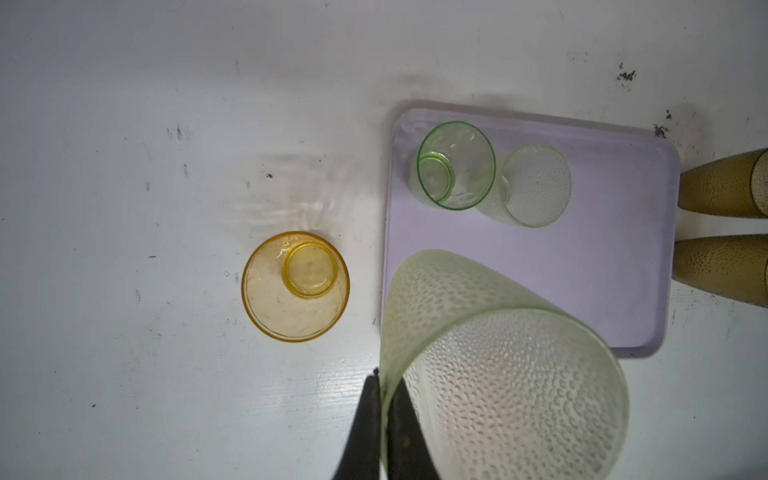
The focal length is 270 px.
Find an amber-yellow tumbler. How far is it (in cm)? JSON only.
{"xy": [296, 286], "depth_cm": 29.9}
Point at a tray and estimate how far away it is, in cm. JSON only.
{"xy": [582, 291], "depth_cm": 34.8}
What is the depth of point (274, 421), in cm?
30.4
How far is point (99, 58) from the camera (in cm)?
26.9
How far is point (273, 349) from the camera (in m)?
0.302
